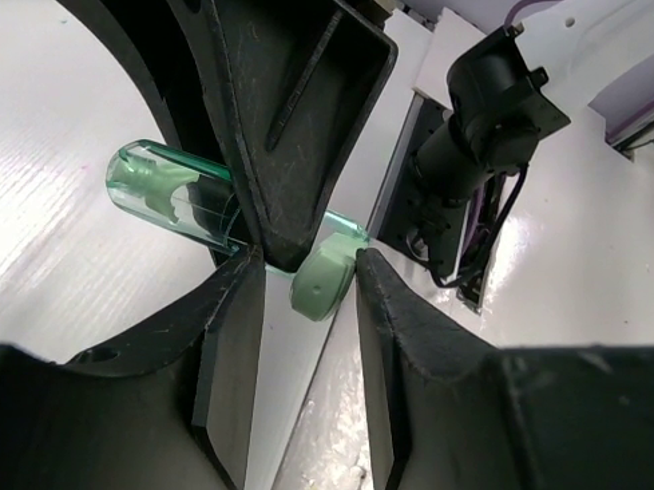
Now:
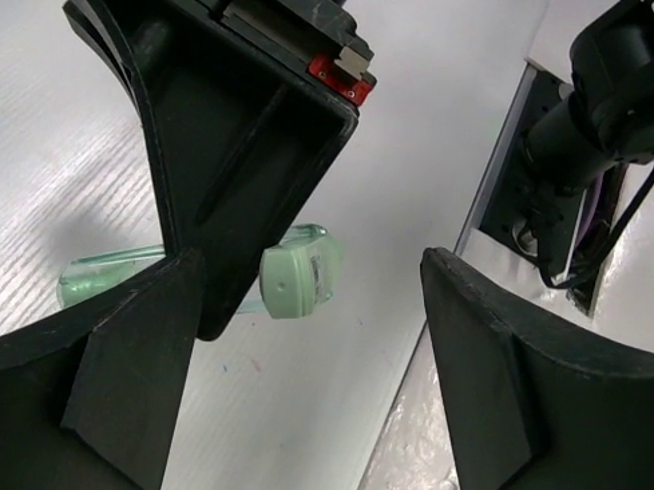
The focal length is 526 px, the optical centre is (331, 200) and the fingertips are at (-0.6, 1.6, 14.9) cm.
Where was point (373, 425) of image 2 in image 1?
[287, 421]
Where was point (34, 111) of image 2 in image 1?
out of view
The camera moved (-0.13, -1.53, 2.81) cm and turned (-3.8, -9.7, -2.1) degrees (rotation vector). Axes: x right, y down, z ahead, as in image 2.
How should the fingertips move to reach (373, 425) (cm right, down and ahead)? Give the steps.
Match in image 1: (287, 421)
Lens distortion: small
Without the rotation = (287, 421) rotated by (3.8, 9.7, 2.1) degrees = (369, 381)
Parallax in y = 381 - 425 = -44 px
Pixels from centre = 381 - 200 = 181 px
Depth = (focal length * move down - pixels from centre * move ahead) / parallax = (526 * (-1.53) - 181 * 2.81) / (-44) = (-804.78 - 508.61) / (-44) = -1313.39 / (-44) = 29.8 cm
Right of the camera = (x - centre x) * depth / focal length = (373 - 331) * 29.8 / 526 = 2.4 cm
Down from the camera = (y - centre y) * depth / focal length = (425 - 200) * 29.8 / 526 = 12.7 cm
From the fingertips = (right, down, depth) - fingertips = (2.4, 12.7, 29.8) - (-0.6, 1.6, 14.9) = (3.0, 11.1, 14.9) cm
Between the fingers? no
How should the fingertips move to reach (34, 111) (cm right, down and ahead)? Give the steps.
Match in image 1: out of view, so can't triangulate
Estimated depth: about 30.8 cm
Right of the camera: about -17.6 cm
Down from the camera: about -5.2 cm
From the fingertips = (right, down, depth) - fingertips = (-17.6, -5.2, 30.8) - (-0.6, 1.6, 14.9) = (-17.0, -6.8, 15.9) cm
Between the fingers? no
